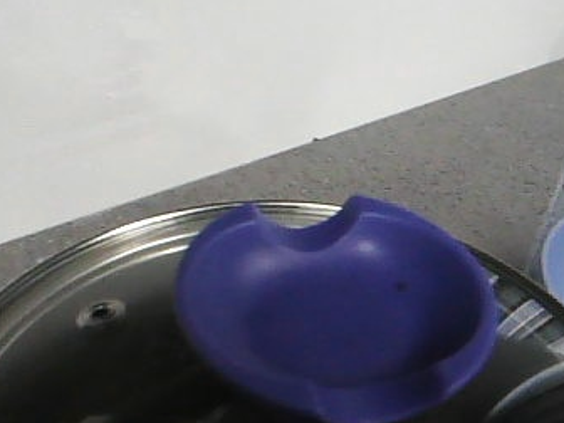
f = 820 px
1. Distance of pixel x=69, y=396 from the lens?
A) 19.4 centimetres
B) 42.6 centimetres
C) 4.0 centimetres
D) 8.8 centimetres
A) 19.4 centimetres
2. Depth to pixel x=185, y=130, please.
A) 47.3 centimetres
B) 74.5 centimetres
A) 47.3 centimetres
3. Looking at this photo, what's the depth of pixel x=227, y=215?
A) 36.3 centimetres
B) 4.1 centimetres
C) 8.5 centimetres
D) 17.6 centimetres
D) 17.6 centimetres
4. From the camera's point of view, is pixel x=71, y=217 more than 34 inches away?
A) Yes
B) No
B) No
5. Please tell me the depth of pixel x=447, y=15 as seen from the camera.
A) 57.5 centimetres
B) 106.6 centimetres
A) 57.5 centimetres
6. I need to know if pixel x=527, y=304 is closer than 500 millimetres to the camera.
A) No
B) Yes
B) Yes
